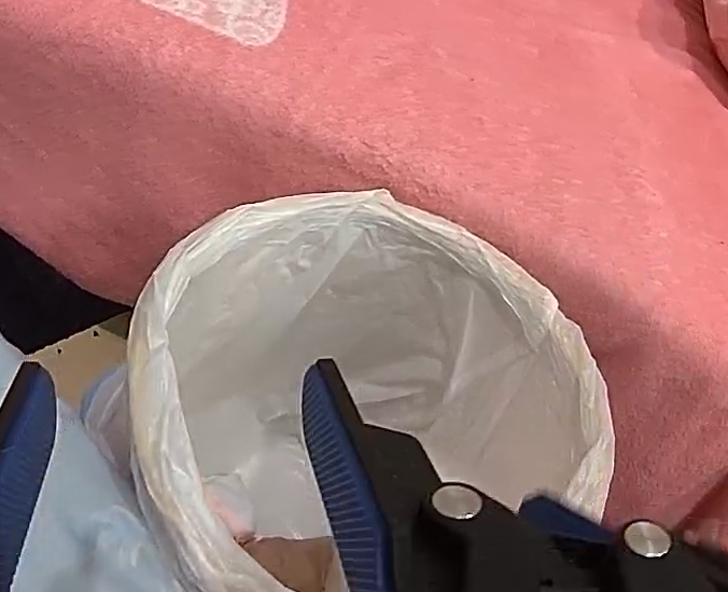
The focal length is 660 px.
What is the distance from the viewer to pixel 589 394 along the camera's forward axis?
34.6 centimetres

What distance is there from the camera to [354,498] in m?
0.10

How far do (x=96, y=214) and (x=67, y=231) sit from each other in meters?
0.04

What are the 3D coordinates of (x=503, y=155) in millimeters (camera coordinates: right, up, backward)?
(90, 84, -405)

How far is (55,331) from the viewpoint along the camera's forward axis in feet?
1.82

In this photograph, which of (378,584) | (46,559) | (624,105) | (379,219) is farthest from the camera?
(624,105)

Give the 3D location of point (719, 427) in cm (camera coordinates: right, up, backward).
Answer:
(26.0, -9.8, -42.1)

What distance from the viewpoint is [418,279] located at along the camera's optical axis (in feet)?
1.32

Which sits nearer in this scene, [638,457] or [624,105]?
[638,457]

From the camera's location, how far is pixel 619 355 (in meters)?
0.41

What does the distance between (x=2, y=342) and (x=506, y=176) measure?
29.6cm

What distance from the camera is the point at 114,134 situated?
39.5 centimetres

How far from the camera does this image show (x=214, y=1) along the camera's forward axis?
1.284ft

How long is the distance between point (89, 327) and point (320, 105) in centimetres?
30.9

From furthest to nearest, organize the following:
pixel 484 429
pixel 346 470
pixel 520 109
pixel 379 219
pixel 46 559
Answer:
1. pixel 520 109
2. pixel 484 429
3. pixel 379 219
4. pixel 46 559
5. pixel 346 470

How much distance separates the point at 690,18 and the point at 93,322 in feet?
2.44

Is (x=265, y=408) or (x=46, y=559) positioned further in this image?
(x=265, y=408)

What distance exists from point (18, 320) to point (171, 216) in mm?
240

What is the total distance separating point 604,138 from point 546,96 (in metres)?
0.05

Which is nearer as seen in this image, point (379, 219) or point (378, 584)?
point (378, 584)

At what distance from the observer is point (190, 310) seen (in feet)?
1.05

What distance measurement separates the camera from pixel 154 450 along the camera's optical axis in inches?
9.55

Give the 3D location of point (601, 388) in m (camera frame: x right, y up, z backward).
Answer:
(0.133, -0.052, -0.348)
